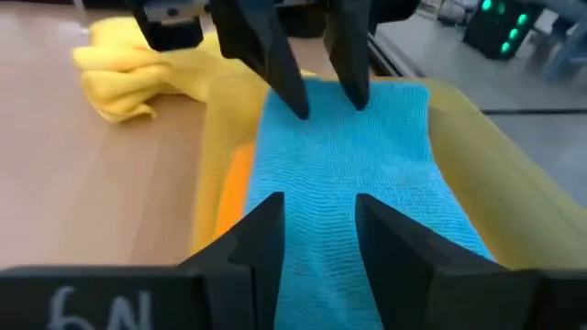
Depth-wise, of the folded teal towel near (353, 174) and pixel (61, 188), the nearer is the folded teal towel near (353, 174).
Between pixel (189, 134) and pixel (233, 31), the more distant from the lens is pixel (189, 134).
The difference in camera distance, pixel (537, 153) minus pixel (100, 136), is 158 cm.
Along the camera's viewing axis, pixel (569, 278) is 3 cm out.
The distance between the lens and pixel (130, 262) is 18 cm.
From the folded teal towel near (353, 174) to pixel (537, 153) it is 225 cm.
